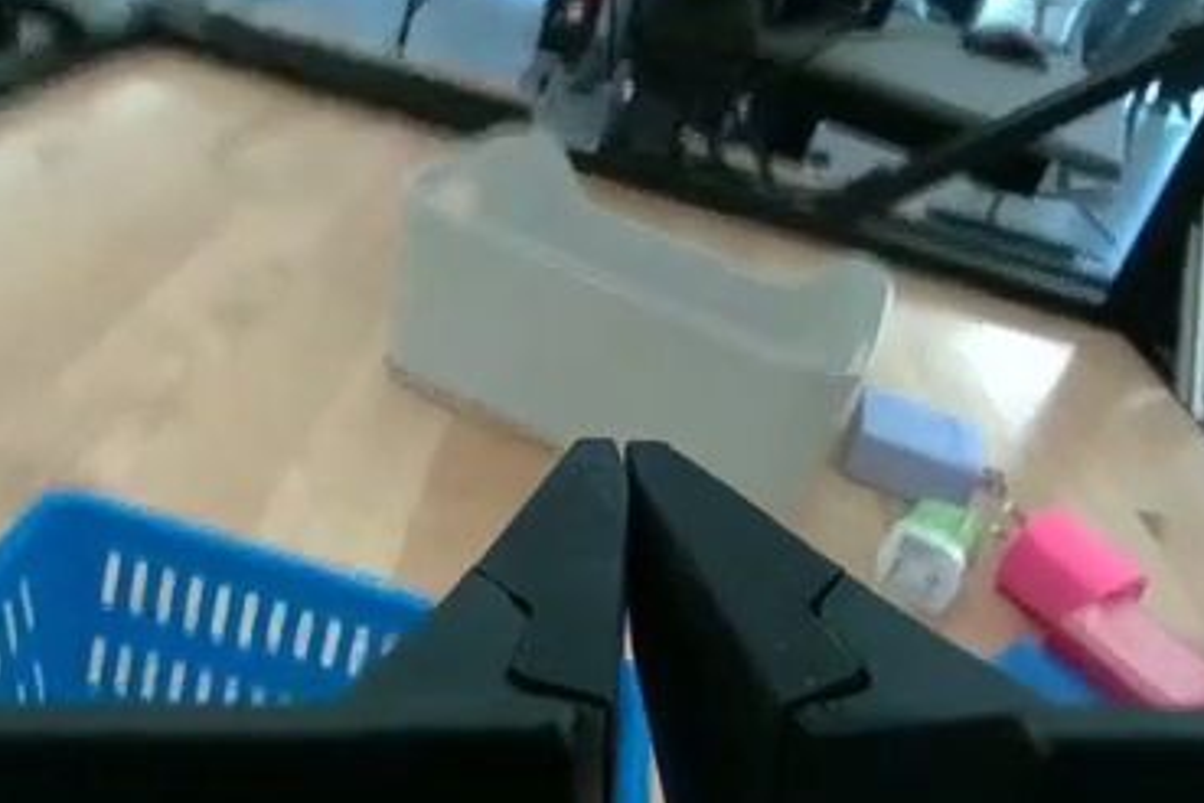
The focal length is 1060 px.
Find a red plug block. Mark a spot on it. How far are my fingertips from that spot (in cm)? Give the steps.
Where the fingertips would meet: pixel (618, 475), depth ≈ 11.0 cm
Red plug block: pixel (1068, 572), depth ≈ 40.3 cm
Forward = object depth - fingertip depth = 40.3 - 11.0 = 29.3 cm
Right of the fingertips ≈ 20.0 cm
Down from the fingertips ≈ 8.9 cm
Distance = √(forward² + right² + down²) = √(29.3² + 20.0² + 8.9²) = 36.6 cm
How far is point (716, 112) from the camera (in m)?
0.757
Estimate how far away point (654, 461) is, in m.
0.099
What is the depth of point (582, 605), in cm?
7.0
